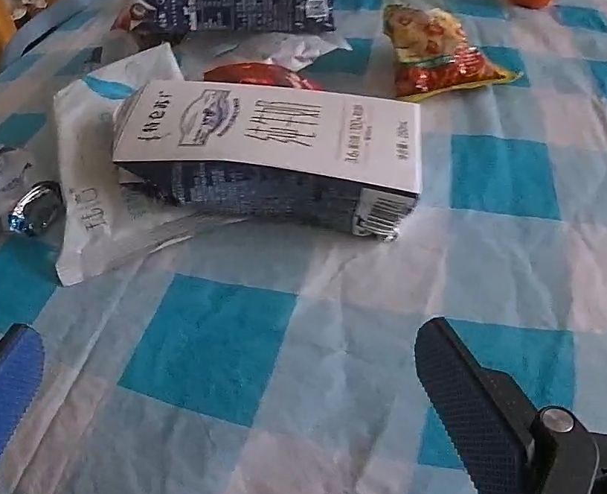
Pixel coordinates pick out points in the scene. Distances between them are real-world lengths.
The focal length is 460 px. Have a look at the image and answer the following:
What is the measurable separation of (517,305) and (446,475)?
2.84 inches

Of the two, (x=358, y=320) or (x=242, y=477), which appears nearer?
(x=242, y=477)

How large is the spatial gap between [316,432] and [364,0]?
36.9 centimetres

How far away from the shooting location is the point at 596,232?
18.3cm

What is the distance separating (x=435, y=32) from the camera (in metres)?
0.246

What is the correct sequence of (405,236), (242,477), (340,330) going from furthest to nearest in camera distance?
(405,236)
(340,330)
(242,477)

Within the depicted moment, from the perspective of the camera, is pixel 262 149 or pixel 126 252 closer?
pixel 262 149

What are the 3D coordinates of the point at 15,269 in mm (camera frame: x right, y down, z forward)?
(-147, 15, 203)

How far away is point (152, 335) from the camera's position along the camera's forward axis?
174 mm

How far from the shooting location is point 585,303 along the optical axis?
16.2 cm

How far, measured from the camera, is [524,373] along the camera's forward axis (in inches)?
5.85

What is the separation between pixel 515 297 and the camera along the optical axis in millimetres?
169

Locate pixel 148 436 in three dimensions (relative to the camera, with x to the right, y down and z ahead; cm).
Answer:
(-5.2, 6.8, 14.6)

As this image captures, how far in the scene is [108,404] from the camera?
0.507ft

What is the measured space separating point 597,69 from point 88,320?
0.361 metres

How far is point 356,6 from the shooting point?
36.7 cm

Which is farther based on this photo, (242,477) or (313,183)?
(313,183)

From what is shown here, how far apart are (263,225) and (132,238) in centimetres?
6.1

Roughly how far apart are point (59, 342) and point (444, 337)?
0.155 metres

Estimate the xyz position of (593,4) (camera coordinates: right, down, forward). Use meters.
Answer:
(0.304, -0.225, 0.344)

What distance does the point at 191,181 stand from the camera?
0.592 feet

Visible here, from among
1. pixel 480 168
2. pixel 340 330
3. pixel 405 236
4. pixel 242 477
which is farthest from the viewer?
pixel 480 168

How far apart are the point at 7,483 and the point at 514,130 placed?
0.970ft
